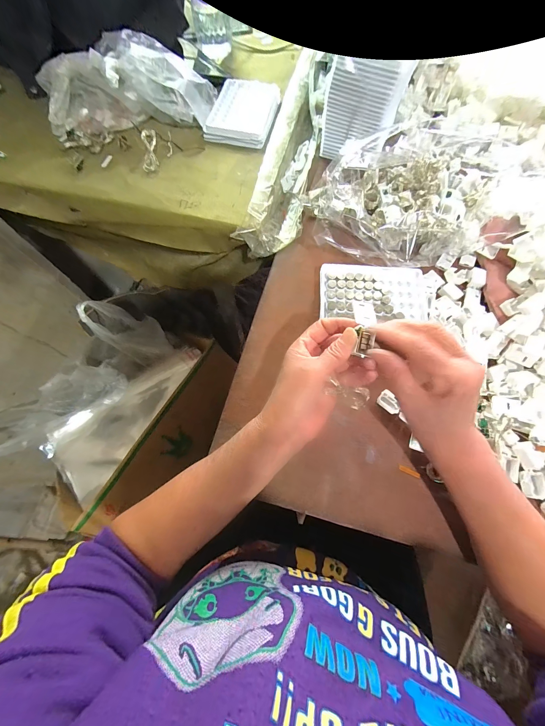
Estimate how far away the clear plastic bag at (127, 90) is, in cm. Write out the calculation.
Opposite edges: (50, 125), (216, 89)
Physical size ≈ 25.1 cm
Size in the image = √((216 - 50)² + (125 - 89)²) = 170 px
Focal length ≈ 290 px
Depth = focal length · physical size / size in the image = 290 · 25.1 / 170 = 42.8 cm
